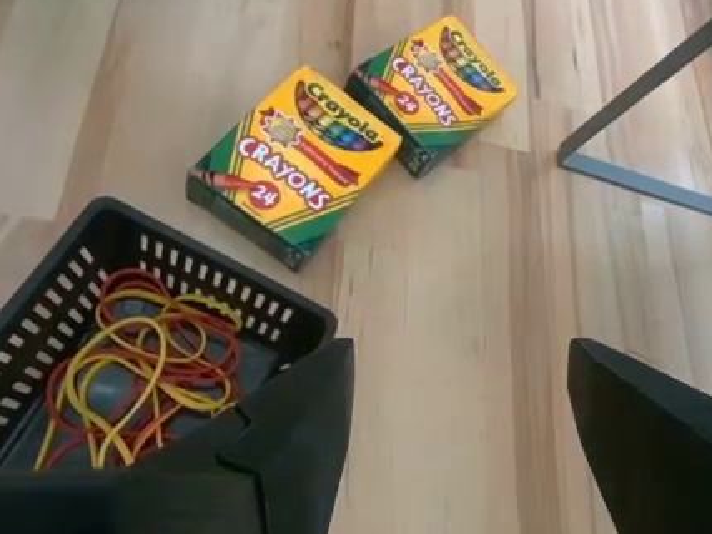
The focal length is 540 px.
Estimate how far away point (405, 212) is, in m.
0.338
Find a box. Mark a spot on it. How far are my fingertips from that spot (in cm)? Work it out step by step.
Where the fingertips would meet: at (474, 359), depth ~ 10.9 cm
Box: at (281, 178), depth ~ 28.5 cm
Forward = object depth - fingertip depth = 28.5 - 10.9 = 17.6 cm
Right of the fingertips ~ -8.5 cm
Down from the fingertips ~ -6.6 cm
Distance = sqrt(forward**2 + right**2 + down**2) = sqrt(17.6**2 + (-8.5)**2 + (-6.6)**2) = 20.6 cm
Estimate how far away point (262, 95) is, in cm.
32.7
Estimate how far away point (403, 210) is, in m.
0.338
